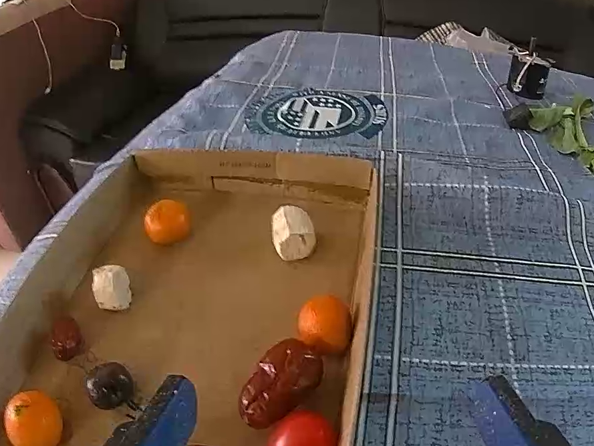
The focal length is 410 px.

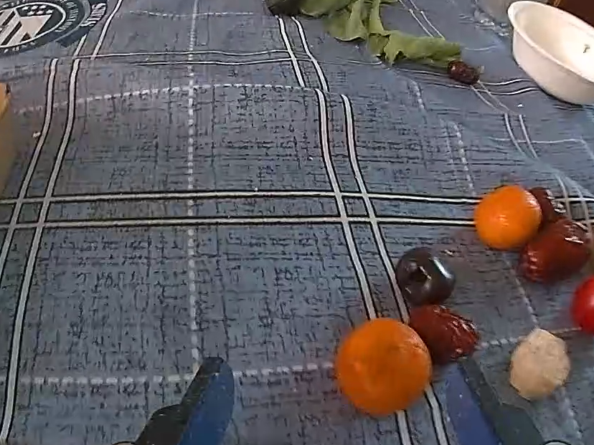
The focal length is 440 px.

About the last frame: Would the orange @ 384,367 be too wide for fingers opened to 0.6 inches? yes
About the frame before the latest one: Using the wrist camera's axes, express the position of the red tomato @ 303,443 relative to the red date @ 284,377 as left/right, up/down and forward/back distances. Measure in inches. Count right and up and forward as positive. +0.4, -0.9, -0.8
